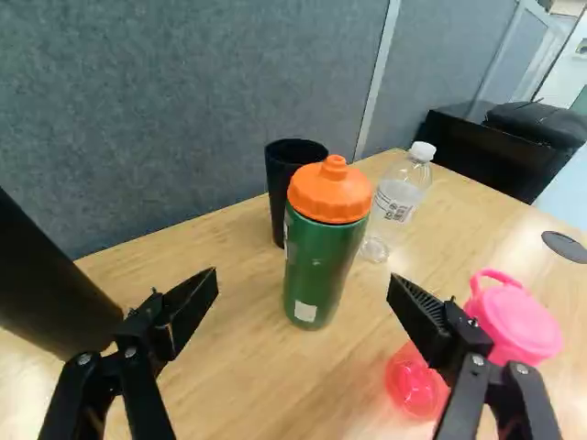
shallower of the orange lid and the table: The orange lid.
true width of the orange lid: 0.066 m.
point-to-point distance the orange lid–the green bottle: 0.061 m.
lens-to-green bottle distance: 0.187 m.
